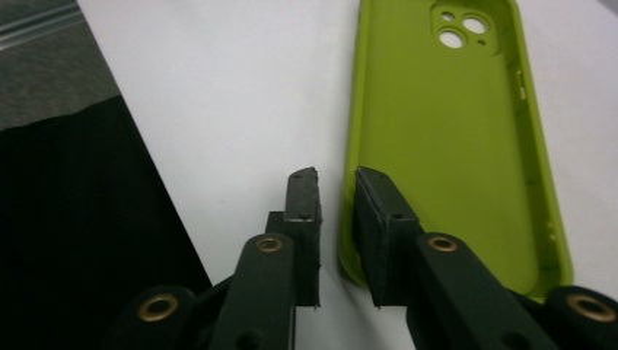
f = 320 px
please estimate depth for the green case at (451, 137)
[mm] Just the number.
139
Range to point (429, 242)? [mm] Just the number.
67
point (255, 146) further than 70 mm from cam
yep
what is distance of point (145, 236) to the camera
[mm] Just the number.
188
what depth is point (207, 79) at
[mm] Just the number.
143
